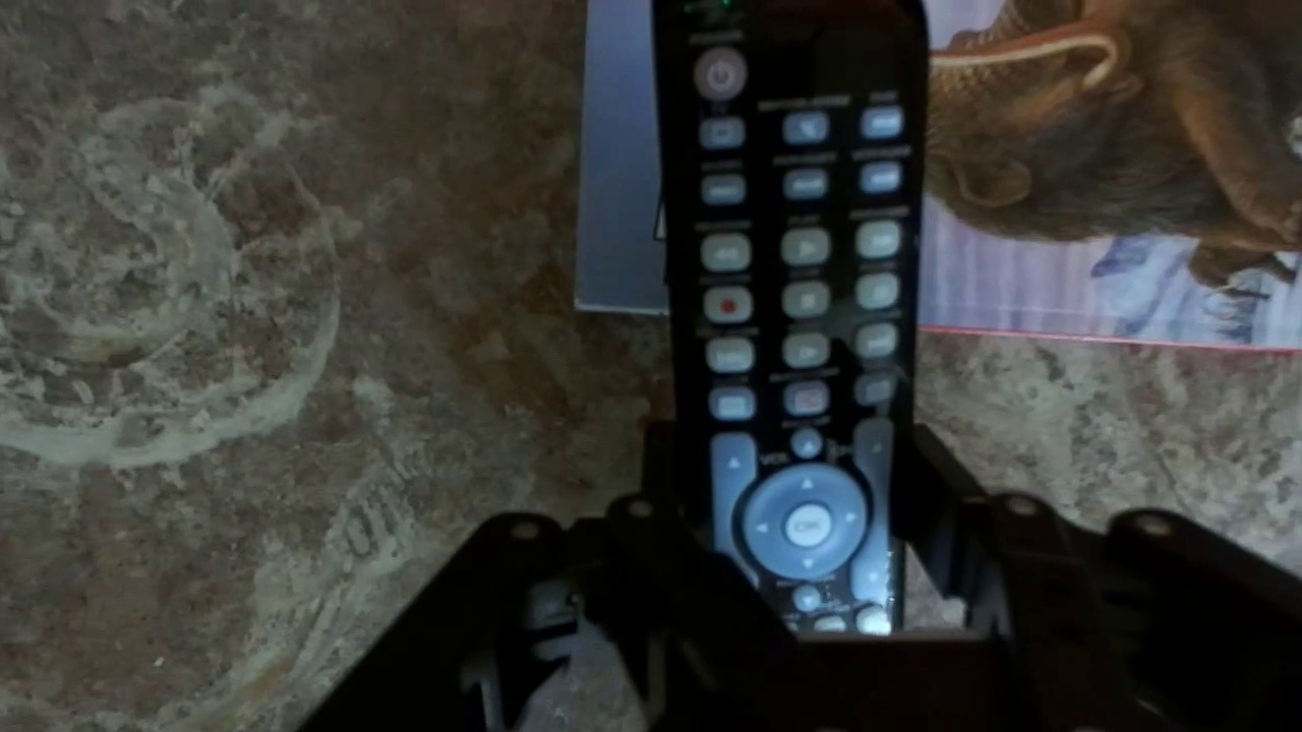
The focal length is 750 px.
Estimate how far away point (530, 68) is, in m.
0.17
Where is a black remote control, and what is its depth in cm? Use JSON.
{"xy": [788, 74], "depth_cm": 12.3}
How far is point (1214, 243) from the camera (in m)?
0.18
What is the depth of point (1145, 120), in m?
0.17
